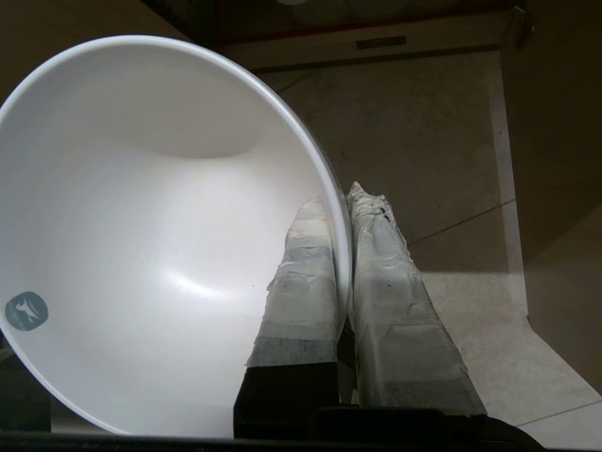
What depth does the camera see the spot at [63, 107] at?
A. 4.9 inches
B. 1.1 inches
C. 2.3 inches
A
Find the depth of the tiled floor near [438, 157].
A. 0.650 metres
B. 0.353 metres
A
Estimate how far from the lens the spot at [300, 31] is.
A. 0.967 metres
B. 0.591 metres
B
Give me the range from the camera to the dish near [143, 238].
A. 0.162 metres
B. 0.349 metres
A
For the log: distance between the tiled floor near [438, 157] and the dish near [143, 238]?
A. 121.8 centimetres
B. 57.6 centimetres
B
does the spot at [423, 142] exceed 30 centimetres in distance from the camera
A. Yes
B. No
A
